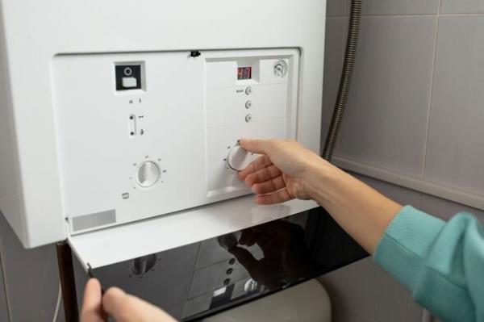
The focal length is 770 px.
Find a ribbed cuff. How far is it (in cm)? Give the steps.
Position in the image: (407, 244)
Edge pixels: (394, 277), (421, 211)
Size in the image = √((421 − 394)² + (277 − 211)²) = 71 px
Actual size ≈ 9.5 cm
Distance = focal length × actual size ÷ size in the image = 770 × 9.5 ÷ 71 = 103.0 cm
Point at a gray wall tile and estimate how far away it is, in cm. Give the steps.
Position in the image: (390, 95)
Edge pixels: (379, 166), (402, 18)
Size in the image = √((402 − 379)² + (166 − 18)²) = 150 px
Actual size ≈ 27.4 cm
Distance = focal length × actual size ÷ size in the image = 770 × 27.4 ÷ 150 = 140.7 cm
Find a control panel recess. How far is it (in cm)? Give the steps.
Position in the image: (167, 127)
Edge pixels: (60, 161), (298, 83)
Size in the image = √((298 − 60)² + (161 − 83)²) = 250 px
Actual size ≈ 37.1 cm
Distance = focal length × actual size ÷ size in the image = 770 × 37.1 ÷ 250 = 114.3 cm
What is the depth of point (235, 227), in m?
1.172
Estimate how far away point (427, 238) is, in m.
1.016
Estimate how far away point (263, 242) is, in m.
1.129
